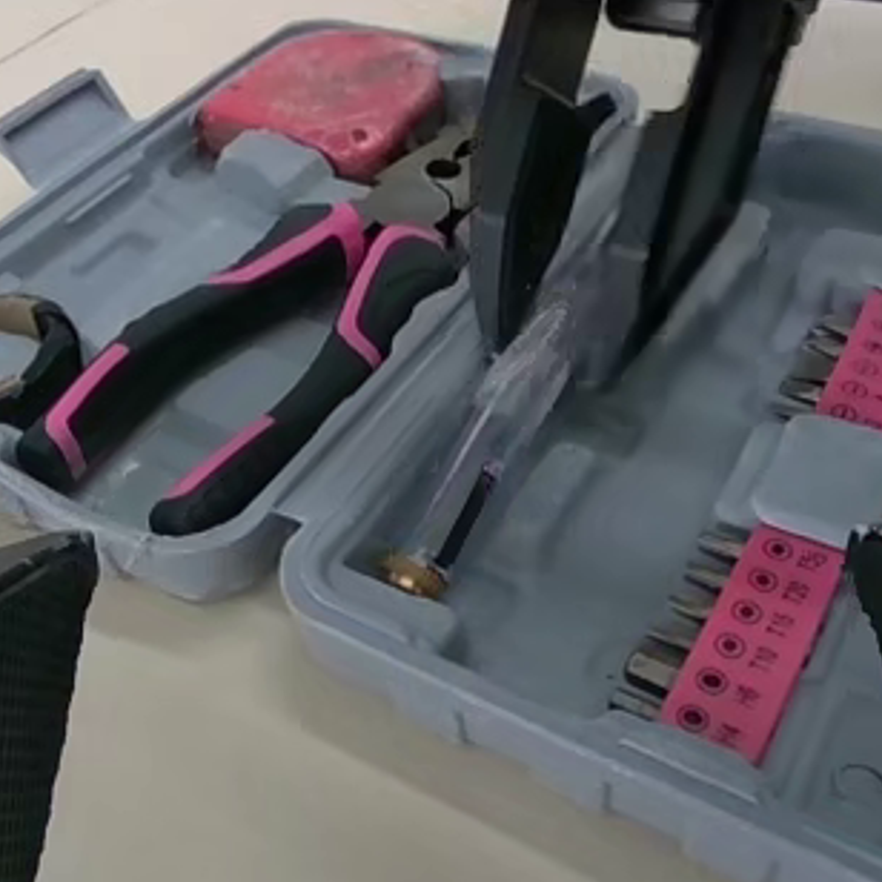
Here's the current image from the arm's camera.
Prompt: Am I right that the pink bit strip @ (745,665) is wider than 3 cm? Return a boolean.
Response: false

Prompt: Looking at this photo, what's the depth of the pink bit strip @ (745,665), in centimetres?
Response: 17.5 cm

